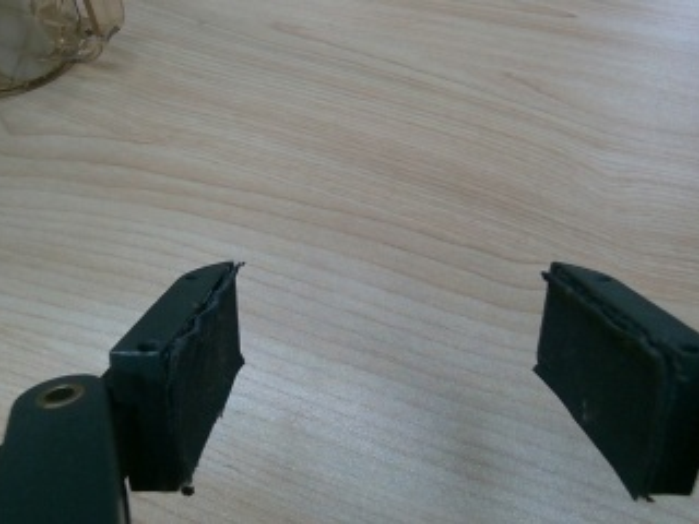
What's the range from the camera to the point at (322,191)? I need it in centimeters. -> 18.0 cm
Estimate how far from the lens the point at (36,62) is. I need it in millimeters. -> 207 mm
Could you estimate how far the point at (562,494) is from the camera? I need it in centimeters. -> 12.5 cm
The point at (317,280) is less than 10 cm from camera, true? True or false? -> false
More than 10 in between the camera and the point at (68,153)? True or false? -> false
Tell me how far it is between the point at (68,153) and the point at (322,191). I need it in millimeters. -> 106 mm
